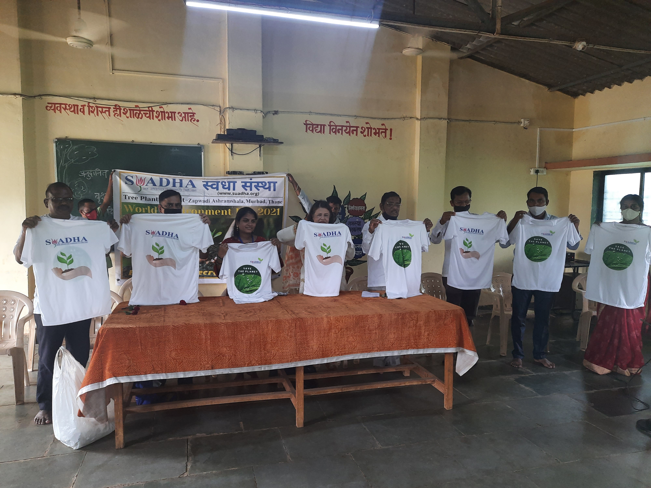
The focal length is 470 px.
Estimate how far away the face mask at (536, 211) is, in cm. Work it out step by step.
Endpoints: (528, 208), (546, 206)
Physical size ≈ 16.8 cm
Size in the image = √((546 − 528)² + (208 − 206)²) = 18 px
Distance = focal length × physical size / size in the image = 470 × 16.8 / 18 = 438.7 cm
